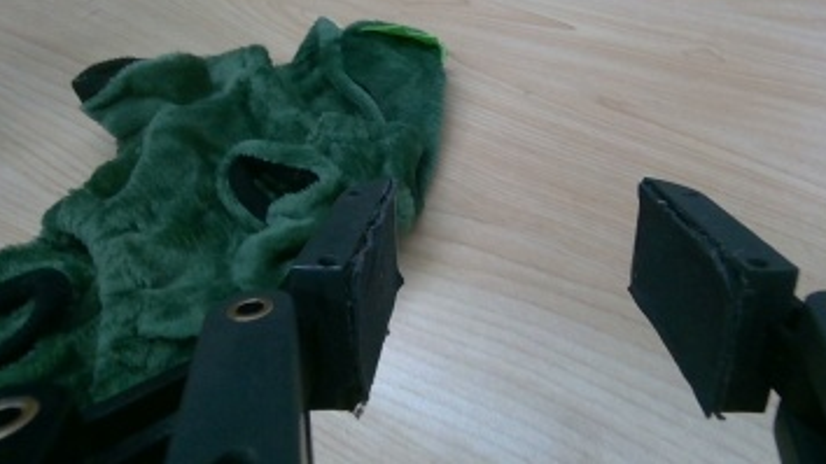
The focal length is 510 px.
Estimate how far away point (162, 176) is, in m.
0.210
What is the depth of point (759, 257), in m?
0.071
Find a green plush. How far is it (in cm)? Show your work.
Pixel: (225, 190)
Endpoints: (33, 276), (433, 40)
Size in pixels = sqrt((433 - 33)^2 + (276 - 40)^2) = 464 px
Real size: about 19.2 cm
Distance = focal length * real size / size in pixels = 510 * 19.2 / 464 = 21.1 cm
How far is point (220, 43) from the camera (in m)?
0.322
